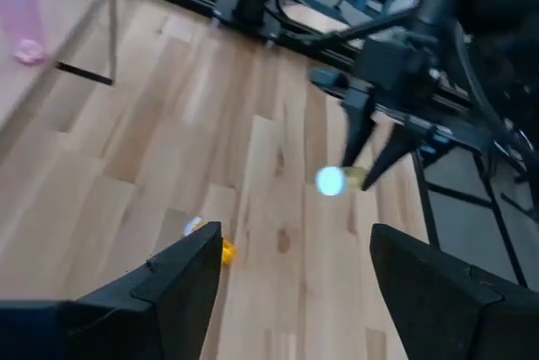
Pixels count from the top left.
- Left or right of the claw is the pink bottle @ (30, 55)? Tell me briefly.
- It's left for the pink bottle @ (30, 55).
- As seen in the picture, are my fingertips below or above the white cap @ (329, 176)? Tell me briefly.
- In the picture, the fingertips are below the white cap @ (329, 176).
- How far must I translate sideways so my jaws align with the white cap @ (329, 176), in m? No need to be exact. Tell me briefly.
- Should be 0.04 metres right.
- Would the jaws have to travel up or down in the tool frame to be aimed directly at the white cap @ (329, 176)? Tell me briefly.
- Move the gripper down.
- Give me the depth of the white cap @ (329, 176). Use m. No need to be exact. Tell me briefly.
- 0.31 metres or so.
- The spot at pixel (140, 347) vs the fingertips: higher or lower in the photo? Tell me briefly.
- In the photo, the spot at pixel (140, 347) appears lower than the fingertips.
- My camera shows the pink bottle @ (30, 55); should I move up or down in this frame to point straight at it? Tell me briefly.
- In the picture, up.
